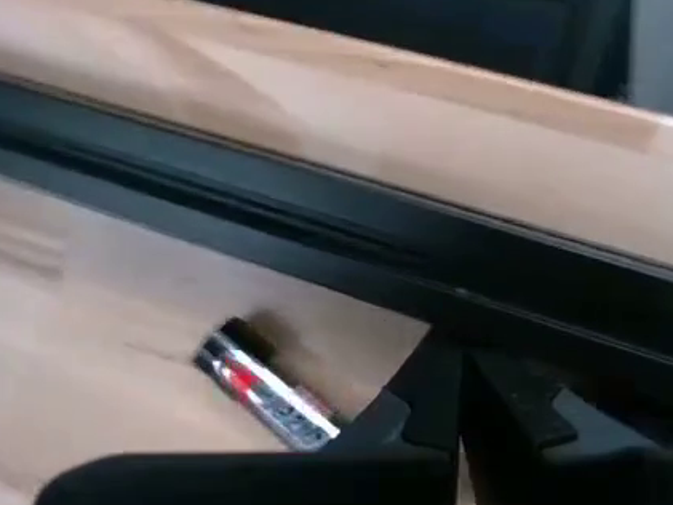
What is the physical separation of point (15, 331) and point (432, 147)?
0.128 metres

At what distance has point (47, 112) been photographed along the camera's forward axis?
129mm

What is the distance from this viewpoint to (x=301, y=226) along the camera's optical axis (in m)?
0.110

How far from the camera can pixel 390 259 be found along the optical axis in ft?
0.337

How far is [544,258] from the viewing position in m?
0.087

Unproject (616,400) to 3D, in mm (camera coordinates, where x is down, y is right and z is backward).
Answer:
(28, 54, -93)

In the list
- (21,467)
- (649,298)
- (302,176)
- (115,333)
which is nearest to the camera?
(649,298)

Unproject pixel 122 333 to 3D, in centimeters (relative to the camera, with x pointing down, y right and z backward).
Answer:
(2.1, -5.4, -14.3)

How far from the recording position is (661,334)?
0.083 m

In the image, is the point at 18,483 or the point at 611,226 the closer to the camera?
the point at 611,226

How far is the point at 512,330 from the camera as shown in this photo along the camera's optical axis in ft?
0.307

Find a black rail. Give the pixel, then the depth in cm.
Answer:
(421, 240), 9.7 cm

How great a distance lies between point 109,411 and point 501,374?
0.114 metres

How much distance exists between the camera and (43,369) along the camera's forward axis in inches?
6.11

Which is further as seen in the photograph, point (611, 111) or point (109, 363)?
point (109, 363)

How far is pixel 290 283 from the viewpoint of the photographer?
0.122 metres

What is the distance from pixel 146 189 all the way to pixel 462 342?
0.254 feet

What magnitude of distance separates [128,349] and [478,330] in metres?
0.093
